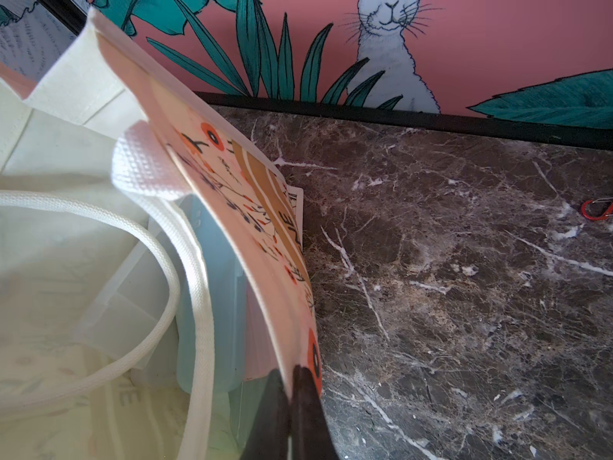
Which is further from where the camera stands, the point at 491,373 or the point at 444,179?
the point at 444,179

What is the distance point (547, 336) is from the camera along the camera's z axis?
295 mm

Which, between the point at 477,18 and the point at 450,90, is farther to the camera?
the point at 450,90

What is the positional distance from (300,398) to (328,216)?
0.327 metres

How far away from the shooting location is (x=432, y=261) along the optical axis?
342 mm

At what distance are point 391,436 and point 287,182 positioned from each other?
1.137 ft

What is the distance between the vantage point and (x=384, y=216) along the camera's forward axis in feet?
1.218

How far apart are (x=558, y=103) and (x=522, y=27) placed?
0.114 meters

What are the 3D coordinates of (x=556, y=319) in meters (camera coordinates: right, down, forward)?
(0.267, 0.090, 0.297)

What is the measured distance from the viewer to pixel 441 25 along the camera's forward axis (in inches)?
11.28

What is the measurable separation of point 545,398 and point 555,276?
0.120m

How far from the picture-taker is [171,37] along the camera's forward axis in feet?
1.372

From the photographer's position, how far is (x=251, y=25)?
13.86 inches

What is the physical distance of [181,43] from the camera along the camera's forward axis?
42.4cm

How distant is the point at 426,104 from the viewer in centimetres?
38.6

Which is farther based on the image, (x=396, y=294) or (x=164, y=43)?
(x=164, y=43)

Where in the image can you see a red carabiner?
(611,206)

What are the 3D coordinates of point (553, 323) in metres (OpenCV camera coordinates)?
(0.264, 0.094, 0.297)
